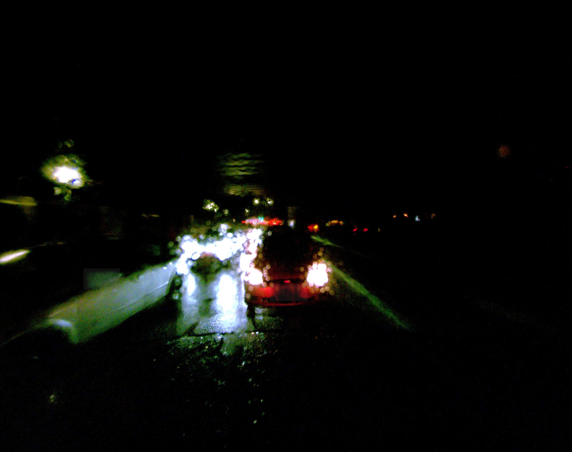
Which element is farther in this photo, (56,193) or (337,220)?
(337,220)

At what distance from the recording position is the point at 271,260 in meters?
5.16

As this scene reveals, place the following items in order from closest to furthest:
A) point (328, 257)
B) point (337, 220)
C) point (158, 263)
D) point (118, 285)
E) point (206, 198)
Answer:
point (118, 285) → point (158, 263) → point (328, 257) → point (206, 198) → point (337, 220)

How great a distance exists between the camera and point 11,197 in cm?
366

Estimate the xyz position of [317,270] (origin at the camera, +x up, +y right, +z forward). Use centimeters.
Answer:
(-82, 60, 394)

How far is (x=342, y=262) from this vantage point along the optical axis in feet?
26.5

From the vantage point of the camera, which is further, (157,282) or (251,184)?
(251,184)

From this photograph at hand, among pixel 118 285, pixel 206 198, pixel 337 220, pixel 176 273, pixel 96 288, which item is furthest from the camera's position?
pixel 337 220

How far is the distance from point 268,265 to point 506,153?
13.2 ft

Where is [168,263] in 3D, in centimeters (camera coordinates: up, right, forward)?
(-75, -254, 429)

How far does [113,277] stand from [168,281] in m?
1.43

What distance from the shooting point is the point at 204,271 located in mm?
8036

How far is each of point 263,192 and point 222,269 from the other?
13.4 meters

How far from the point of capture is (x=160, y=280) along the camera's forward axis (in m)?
3.82

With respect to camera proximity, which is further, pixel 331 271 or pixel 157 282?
pixel 331 271

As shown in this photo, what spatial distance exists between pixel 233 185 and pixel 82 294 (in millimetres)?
15194

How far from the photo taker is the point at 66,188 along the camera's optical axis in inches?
191

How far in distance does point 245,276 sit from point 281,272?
675 mm

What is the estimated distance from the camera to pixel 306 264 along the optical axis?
4.17 meters

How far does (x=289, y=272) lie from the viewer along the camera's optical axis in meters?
3.82

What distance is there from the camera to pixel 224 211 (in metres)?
74.1

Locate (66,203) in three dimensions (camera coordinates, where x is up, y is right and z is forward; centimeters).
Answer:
(60, -526, 480)

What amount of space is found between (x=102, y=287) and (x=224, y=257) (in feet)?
19.6
